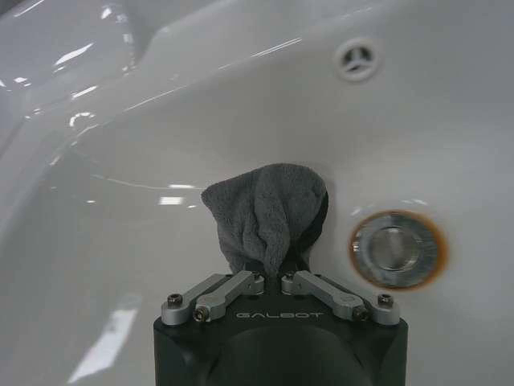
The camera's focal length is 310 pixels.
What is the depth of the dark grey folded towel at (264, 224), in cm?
22.0
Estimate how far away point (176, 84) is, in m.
0.243
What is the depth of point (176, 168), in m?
0.283
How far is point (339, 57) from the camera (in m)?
0.200
